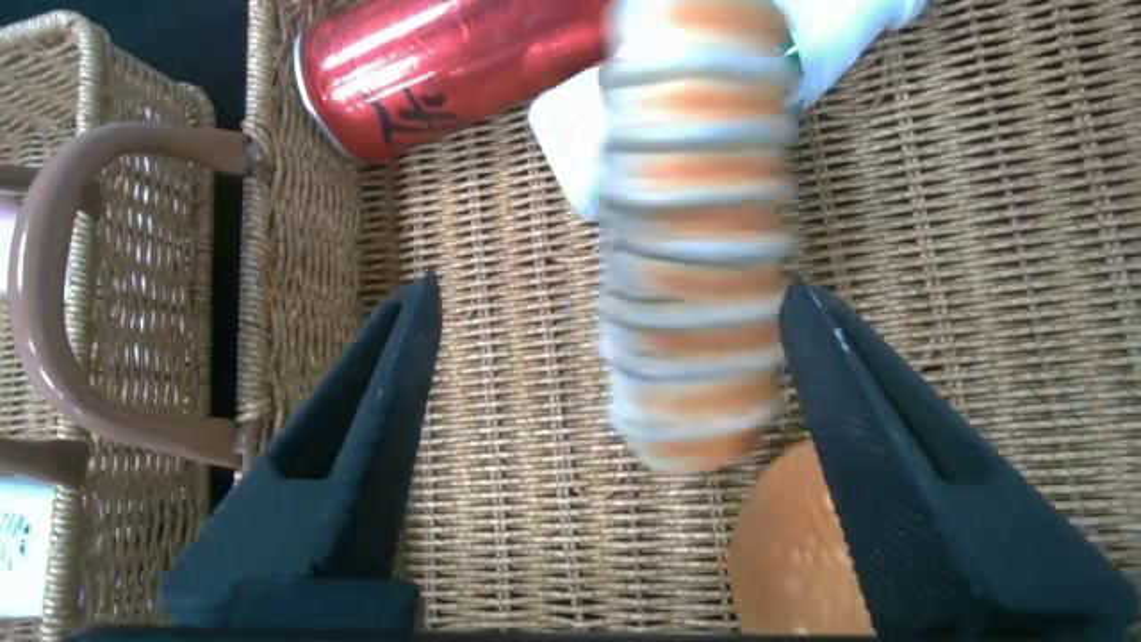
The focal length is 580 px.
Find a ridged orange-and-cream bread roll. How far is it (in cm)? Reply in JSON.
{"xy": [699, 74], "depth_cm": 17.0}
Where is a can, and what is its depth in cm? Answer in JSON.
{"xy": [414, 68], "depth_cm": 22.4}
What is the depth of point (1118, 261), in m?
0.197
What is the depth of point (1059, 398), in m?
0.195
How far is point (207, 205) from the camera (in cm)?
29.9
